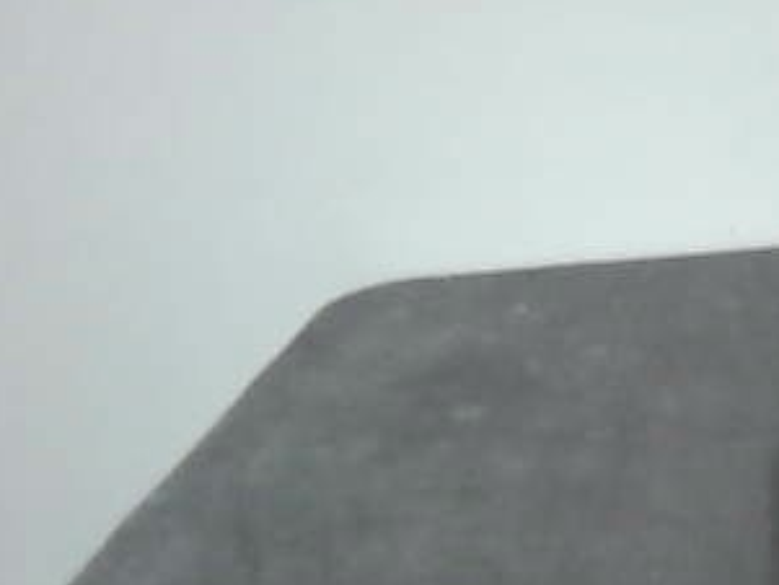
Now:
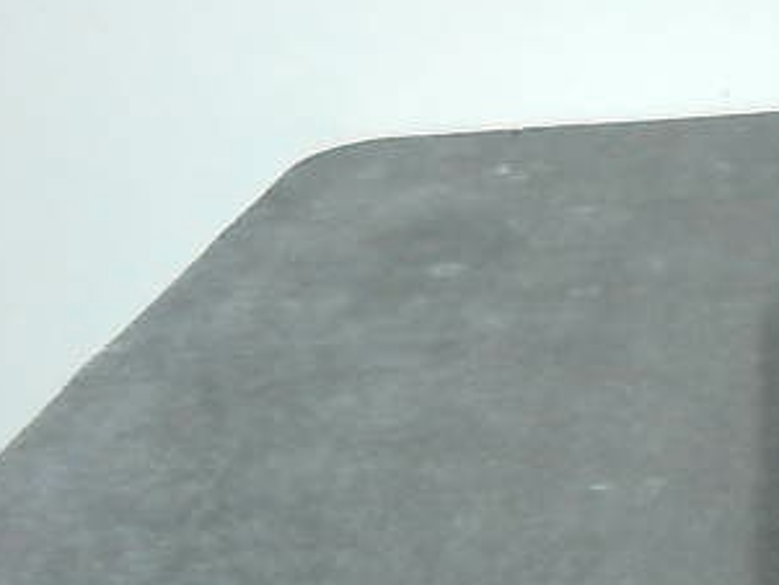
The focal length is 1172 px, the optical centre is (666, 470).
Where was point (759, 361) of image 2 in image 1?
[770, 504]
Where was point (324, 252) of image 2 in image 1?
[352, 396]
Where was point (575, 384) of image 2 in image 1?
[595, 530]
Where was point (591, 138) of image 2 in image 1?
[604, 275]
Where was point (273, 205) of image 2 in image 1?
[302, 348]
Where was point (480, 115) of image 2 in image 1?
[498, 256]
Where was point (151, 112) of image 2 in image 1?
[186, 260]
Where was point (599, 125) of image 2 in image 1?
[611, 262]
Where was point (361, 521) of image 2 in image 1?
out of view
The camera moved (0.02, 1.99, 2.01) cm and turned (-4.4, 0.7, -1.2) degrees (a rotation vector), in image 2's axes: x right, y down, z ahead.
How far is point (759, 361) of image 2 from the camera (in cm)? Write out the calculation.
Match in image 1: (770, 504)
Lens distortion: small
Without the rotation = (770, 504) rotated by (4.4, -0.7, 1.2) degrees = (756, 416)
Disparity in y = 416 - 361 = 55 px
Pixels from centre = 416 - 470 = -54 px
Depth = (focal length × move down - pixels from centre × move ahead) / disparity = (1172 × 1.99 - (-54) × 2.01) / 55 = (2332.28 - (-108.54)) / 55 = 2440.82 / 55 = 44.4 cm
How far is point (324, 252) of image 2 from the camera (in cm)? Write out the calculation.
Match in image 1: (352, 396)
Lens distortion: small
Without the rotation = (352, 396) rotated by (4.4, -0.7, 1.2) degrees = (337, 298)
Disparity in y = 298 - 252 = 46 px
Pixels from centre = 298 - 470 = -172 px
Depth = (focal length × move down - pixels from centre × move ahead) / disparity = (1172 × 1.99 - (-172) × 2.01) / 46 = (2332.28 - (-345.72)) / 46 = 2678 / 46 = 58.2 cm
